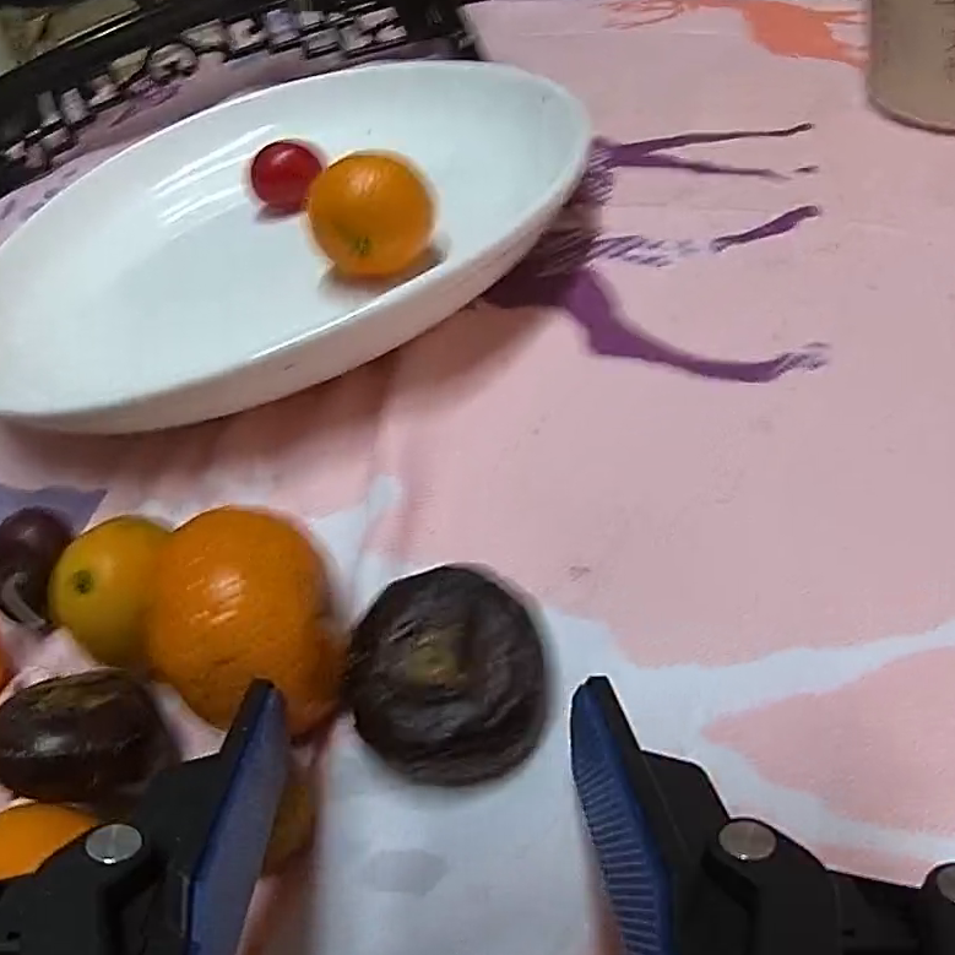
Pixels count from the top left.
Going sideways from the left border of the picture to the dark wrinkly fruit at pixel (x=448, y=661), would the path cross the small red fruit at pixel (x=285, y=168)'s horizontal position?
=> yes
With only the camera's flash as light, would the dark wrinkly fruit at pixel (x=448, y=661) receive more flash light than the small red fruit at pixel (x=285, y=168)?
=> yes
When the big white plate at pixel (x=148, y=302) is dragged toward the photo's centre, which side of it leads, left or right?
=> right
